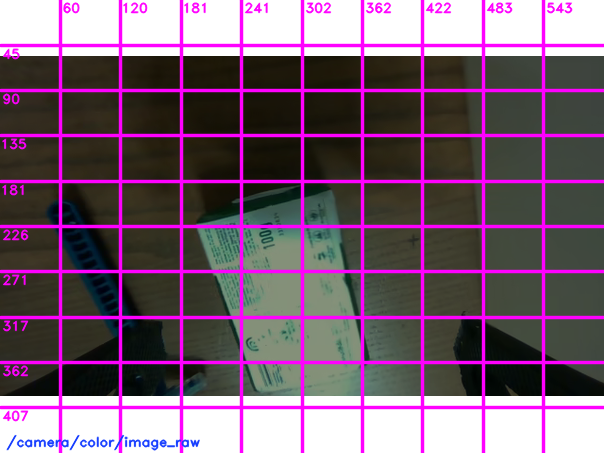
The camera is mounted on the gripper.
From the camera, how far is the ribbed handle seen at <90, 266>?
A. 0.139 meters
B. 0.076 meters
A
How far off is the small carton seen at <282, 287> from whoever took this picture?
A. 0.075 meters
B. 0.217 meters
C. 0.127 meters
C
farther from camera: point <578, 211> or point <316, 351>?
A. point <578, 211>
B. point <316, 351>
A
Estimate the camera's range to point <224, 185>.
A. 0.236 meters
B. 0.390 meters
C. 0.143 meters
C
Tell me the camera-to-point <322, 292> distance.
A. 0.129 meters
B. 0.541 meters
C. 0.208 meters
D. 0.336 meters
A
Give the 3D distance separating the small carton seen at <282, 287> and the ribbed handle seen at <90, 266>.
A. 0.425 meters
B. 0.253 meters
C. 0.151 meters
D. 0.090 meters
D
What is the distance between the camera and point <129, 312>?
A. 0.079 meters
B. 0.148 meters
B
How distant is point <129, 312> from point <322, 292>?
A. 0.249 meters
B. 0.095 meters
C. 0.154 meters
B
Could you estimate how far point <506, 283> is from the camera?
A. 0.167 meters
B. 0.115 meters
A
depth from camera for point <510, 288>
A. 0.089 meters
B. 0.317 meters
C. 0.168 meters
C
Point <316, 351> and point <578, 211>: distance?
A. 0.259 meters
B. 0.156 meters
B
